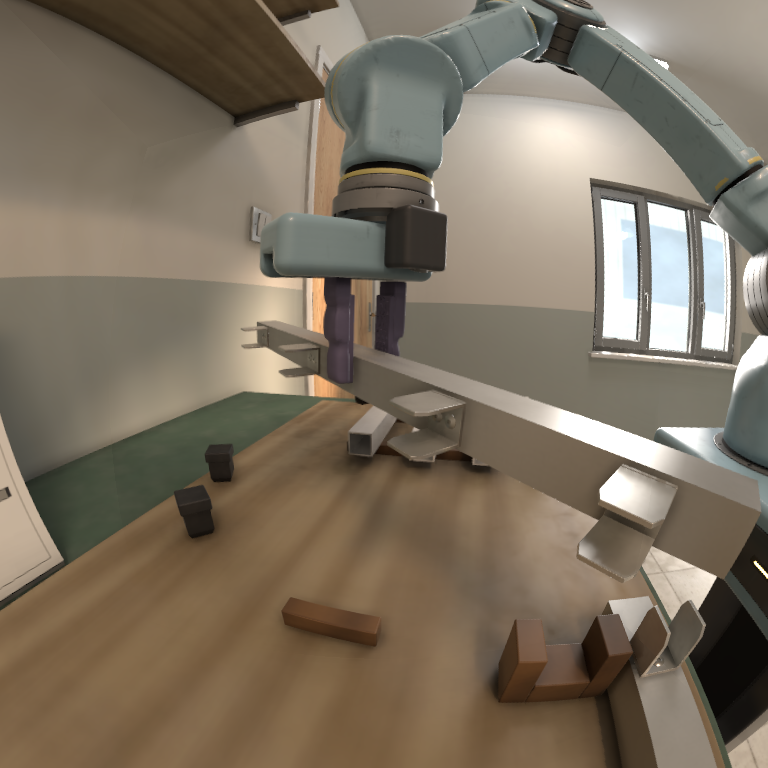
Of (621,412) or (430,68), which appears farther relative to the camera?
(621,412)

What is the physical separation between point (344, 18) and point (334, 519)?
193.7 cm

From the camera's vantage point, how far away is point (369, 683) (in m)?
0.116

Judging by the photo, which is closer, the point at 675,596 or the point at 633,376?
the point at 675,596

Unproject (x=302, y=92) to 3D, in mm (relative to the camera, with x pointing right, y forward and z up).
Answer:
(-160, 507, 573)

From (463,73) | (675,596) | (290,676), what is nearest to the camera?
(290,676)

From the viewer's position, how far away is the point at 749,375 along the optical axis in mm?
206

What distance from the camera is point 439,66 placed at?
0.508ft

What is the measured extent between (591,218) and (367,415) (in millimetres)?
2336

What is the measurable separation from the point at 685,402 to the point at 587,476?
285.2cm

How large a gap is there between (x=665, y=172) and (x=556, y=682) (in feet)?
9.900

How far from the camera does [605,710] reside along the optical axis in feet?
0.267

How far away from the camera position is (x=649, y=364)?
1.964m

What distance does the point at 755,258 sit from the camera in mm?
197

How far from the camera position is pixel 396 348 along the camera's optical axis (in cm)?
23.3

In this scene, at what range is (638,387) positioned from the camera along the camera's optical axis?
2.014 m

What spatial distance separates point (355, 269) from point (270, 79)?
0.595m

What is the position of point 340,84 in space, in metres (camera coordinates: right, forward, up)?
(-0.026, 0.153, 0.178)

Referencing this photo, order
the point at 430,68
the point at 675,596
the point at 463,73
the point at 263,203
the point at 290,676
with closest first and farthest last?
the point at 290,676 < the point at 430,68 < the point at 463,73 < the point at 263,203 < the point at 675,596

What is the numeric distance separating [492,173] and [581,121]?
2.840ft

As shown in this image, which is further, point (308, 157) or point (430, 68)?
point (308, 157)

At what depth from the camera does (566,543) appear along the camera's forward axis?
0.692 feet

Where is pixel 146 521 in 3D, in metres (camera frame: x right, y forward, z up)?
(-0.192, 0.222, -0.111)
